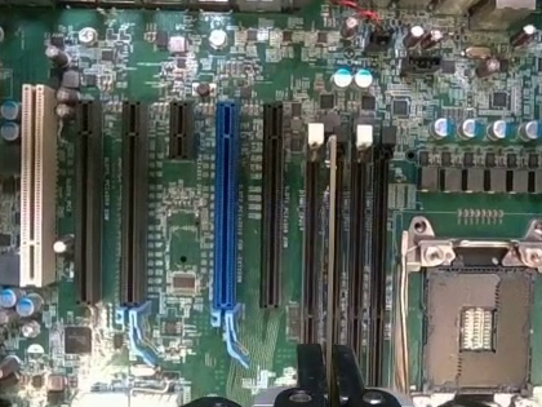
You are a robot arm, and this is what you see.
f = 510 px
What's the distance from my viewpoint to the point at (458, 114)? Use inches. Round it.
Around 9 in.
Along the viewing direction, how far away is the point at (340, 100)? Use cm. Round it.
Around 23 cm.
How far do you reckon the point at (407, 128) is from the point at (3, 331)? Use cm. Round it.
Around 20 cm.
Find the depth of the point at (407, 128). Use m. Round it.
Around 0.23 m.
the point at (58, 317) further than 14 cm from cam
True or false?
True.
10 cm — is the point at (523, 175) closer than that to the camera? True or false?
False.
